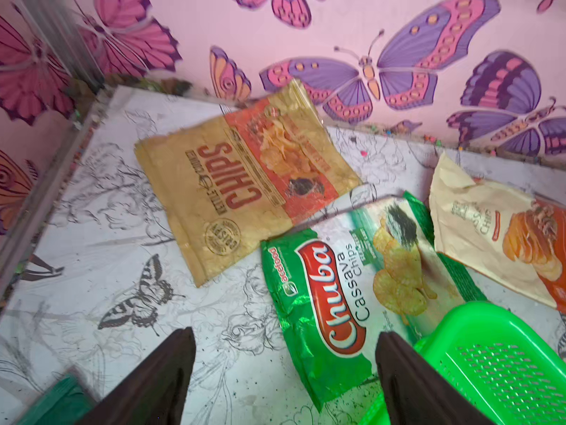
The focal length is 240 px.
### What depth would a depth sensor at the camera report for the tan CHIPS bag seen at x=245, y=173, in cm? Format: JSON
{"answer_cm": 35.3}

### Is the gripper lined up with the tan CHIPS bag seen at x=245, y=173 to within 2.8 cm? Format: JSON
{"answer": false}

### Does the green-white Chuba bag seen at x=348, y=287 lie left or right of the jaws? Format: JSON
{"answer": "right"}

### What is the forward (approach-axis) distance from the jaw tips to the green-white Chuba bag seen at x=348, y=287, in cm? Format: JSON
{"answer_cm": 17.8}

